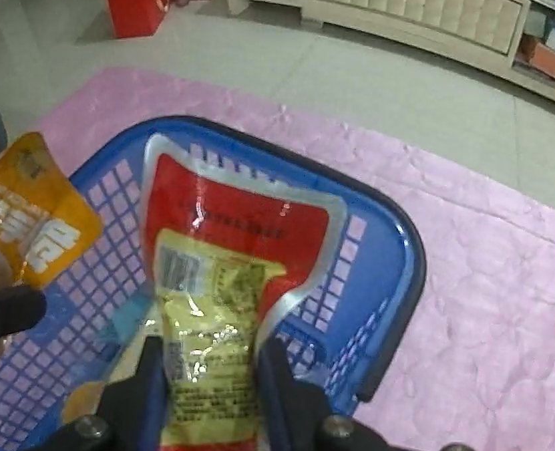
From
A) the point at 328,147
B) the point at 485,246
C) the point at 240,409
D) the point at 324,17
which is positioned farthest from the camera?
the point at 324,17

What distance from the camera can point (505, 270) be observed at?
311mm

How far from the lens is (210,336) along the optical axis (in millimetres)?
108

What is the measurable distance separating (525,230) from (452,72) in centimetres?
115.8

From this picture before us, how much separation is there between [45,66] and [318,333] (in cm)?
158.8

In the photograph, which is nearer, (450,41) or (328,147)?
(328,147)

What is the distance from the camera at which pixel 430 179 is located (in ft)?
1.211

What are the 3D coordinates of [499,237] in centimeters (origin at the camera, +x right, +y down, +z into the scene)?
(20.2, 0.9, 33.1)

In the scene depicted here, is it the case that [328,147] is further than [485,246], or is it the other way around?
[328,147]

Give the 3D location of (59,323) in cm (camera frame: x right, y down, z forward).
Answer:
(-13.0, 5.9, 21.6)

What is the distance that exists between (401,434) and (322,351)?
0.261ft

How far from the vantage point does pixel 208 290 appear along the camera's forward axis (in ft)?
0.373

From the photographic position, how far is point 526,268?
311mm

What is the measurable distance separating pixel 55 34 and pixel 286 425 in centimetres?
198.0

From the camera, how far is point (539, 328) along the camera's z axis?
0.278 meters

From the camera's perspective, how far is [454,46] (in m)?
1.247

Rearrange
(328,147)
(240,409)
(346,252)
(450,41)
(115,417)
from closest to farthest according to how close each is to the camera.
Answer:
(115,417) → (240,409) → (346,252) → (328,147) → (450,41)

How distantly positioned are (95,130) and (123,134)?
22.9cm

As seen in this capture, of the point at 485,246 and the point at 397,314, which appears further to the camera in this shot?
the point at 485,246

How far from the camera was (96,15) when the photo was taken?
1613mm

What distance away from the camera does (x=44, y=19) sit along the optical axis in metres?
1.663

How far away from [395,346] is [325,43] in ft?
4.595

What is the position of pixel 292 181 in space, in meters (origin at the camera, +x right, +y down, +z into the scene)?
(0.008, -0.022, 0.203)
